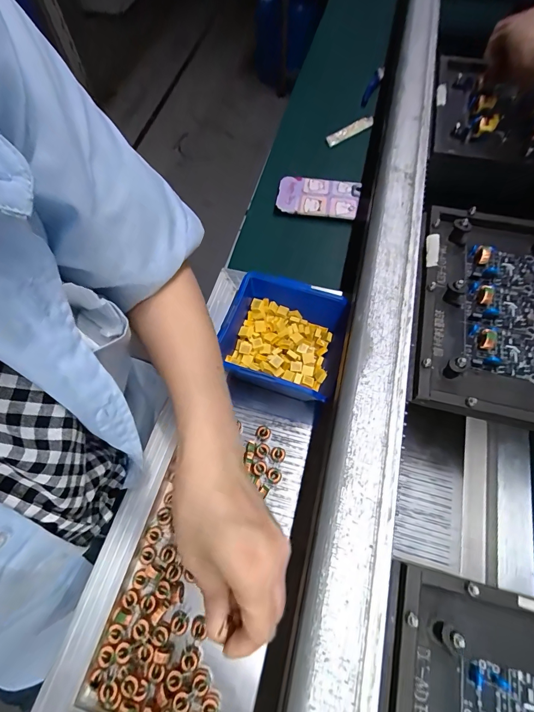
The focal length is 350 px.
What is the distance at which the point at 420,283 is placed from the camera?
0.34m

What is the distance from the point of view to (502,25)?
0.48 metres

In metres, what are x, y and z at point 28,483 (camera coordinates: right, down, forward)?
(-0.128, 0.068, 0.189)

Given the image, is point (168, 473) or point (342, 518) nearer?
point (342, 518)

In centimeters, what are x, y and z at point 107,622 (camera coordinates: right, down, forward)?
(-13.8, 23.0, 30.6)

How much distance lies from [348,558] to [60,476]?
7.14 inches

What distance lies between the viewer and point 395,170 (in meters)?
0.41

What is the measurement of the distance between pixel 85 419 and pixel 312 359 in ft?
0.83

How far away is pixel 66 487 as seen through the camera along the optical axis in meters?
0.20

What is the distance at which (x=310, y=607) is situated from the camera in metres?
0.22

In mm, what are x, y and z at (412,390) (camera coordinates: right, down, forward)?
(119, 28, 288)

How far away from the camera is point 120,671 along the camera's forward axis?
28.8cm

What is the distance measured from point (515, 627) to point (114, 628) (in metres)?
0.30

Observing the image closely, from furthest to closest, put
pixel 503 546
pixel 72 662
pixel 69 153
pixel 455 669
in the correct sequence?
pixel 503 546 > pixel 72 662 > pixel 455 669 > pixel 69 153

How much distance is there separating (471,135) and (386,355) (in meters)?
0.36

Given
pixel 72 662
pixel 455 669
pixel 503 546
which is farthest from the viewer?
pixel 503 546

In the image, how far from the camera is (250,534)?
0.664 feet

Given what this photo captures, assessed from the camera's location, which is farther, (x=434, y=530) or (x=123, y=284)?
(x=434, y=530)

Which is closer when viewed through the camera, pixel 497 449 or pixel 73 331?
pixel 73 331

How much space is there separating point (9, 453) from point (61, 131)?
162 millimetres

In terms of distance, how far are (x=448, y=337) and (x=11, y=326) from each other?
0.32m

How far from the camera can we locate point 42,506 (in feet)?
0.65

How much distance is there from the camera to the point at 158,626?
30.3 cm
